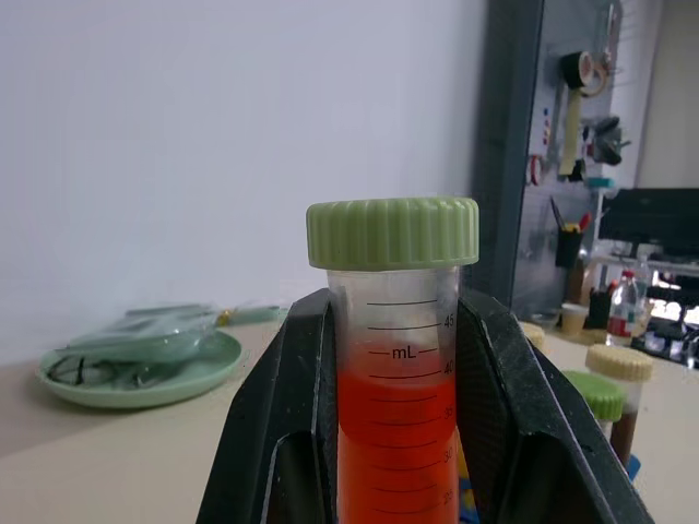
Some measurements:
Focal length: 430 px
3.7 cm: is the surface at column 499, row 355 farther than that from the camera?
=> yes
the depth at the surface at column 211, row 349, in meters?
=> 0.48 m
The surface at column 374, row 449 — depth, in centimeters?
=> 9 cm
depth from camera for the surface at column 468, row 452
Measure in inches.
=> 3 in
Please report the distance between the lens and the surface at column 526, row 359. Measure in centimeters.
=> 7 cm
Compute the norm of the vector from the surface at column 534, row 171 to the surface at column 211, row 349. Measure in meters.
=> 1.05 m
